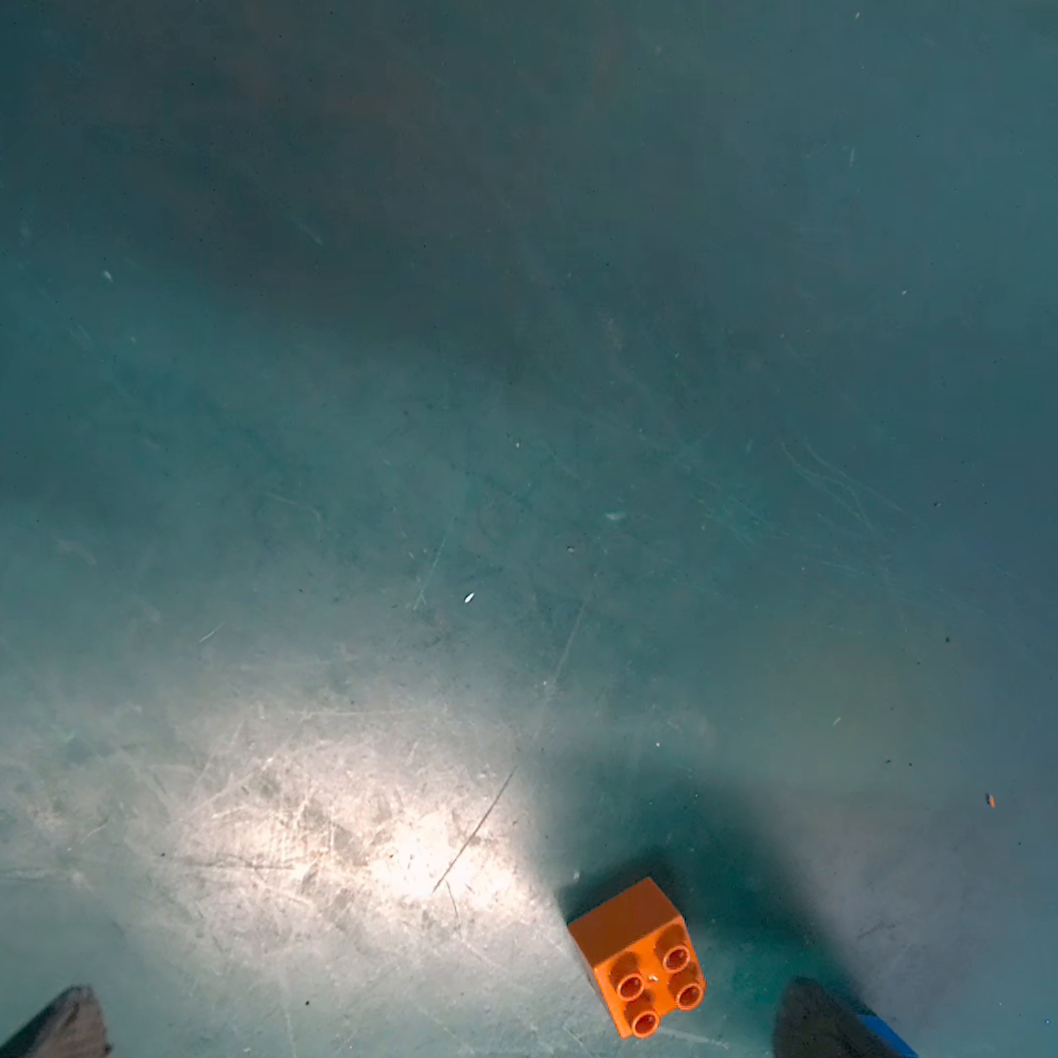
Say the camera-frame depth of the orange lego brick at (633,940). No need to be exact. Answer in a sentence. From the lens, the orange lego brick at (633,940) is about 20cm away.
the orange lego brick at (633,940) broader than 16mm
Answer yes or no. yes
